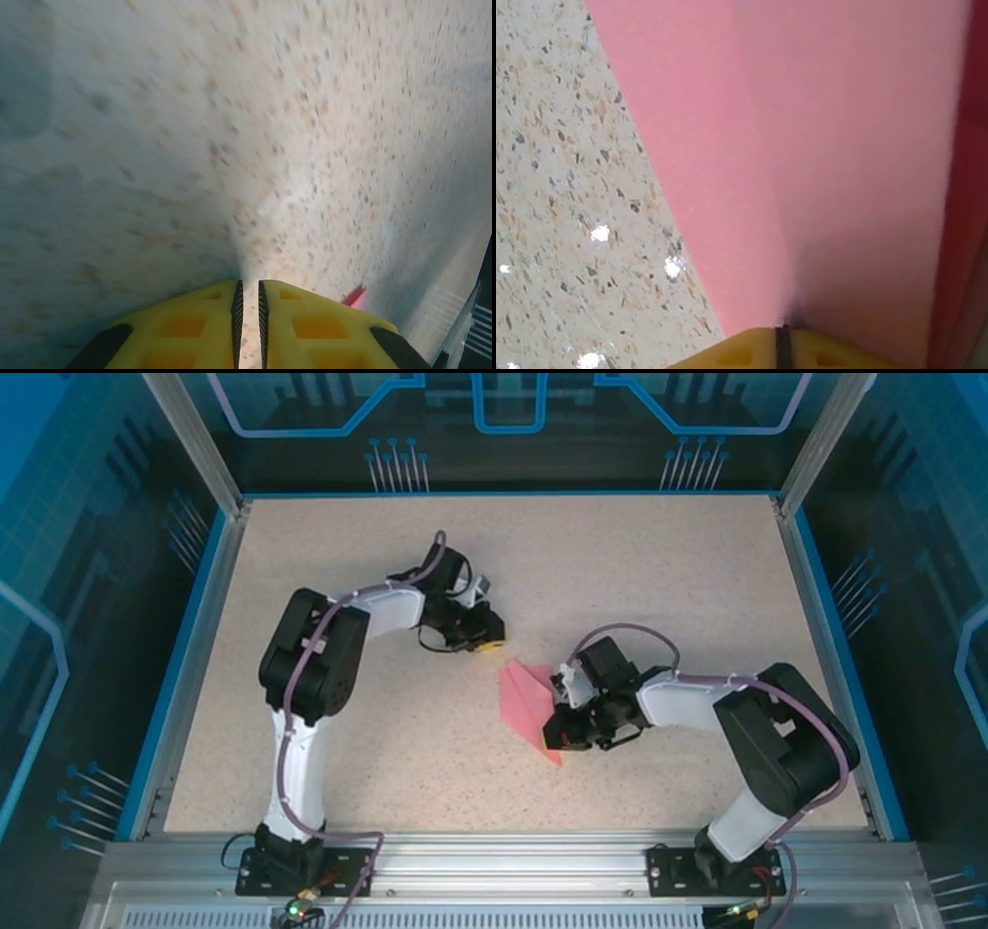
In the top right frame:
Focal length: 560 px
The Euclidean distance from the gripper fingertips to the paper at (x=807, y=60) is 50 mm.
